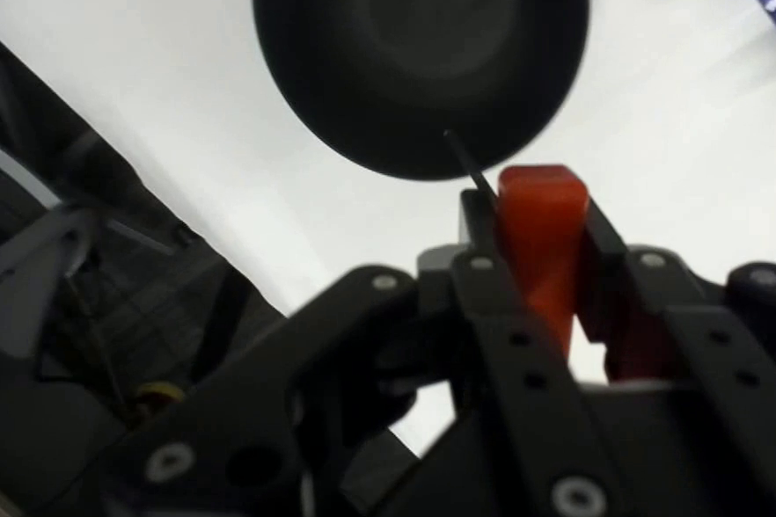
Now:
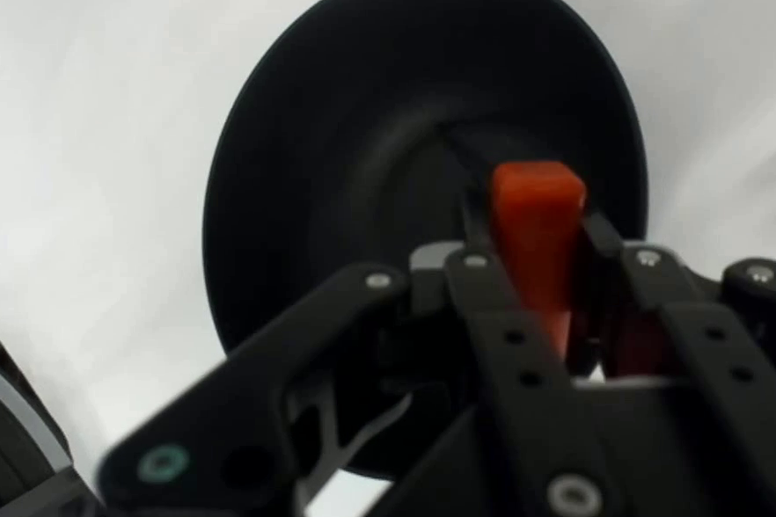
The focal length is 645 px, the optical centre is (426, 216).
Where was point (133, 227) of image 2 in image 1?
[140, 6]
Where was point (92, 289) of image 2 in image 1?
[111, 60]
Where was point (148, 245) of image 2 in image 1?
[157, 22]
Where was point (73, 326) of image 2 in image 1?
[99, 92]
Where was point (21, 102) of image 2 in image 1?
out of view
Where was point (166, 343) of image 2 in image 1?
[187, 103]
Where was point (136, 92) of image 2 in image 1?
out of view
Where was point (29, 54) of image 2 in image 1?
out of view
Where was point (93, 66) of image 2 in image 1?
out of view
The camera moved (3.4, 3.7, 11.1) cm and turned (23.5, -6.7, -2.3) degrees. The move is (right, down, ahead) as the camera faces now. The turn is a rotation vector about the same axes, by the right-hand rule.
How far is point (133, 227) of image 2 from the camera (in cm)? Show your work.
In image 1: (140, 6)
Lens distortion: small
With the camera's turn undone = (140, 6) rotated by (-23.5, 6.7, 2.3) degrees = (240, 272)
Parallax in x = 240 - 133 = 107 px
Pixels from centre = 240 - 426 = -186 px
Depth = (focal length * move right - pixels from centre * move ahead) / parallax = (645 * 3.4 - (-186) * 11.1) / 107 = (2193 - (-2064.6)) / 107 = 4257.6 / 107 = 39.8 cm
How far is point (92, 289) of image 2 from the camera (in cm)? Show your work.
In image 1: (111, 60)
Lens distortion: small
With the camera's turn undone = (111, 60) rotated by (-23.5, 6.7, 2.3) degrees = (205, 319)
Parallax in x = 205 - 92 = 113 px
Pixels from centre = 205 - 426 = -221 px
Depth = (focal length * move right - pixels from centre * move ahead) / parallax = (645 * 3.4 - (-221) * 11.1) / 113 = (2193 - (-2453.1)) / 113 = 4646.1 / 113 = 41.1 cm
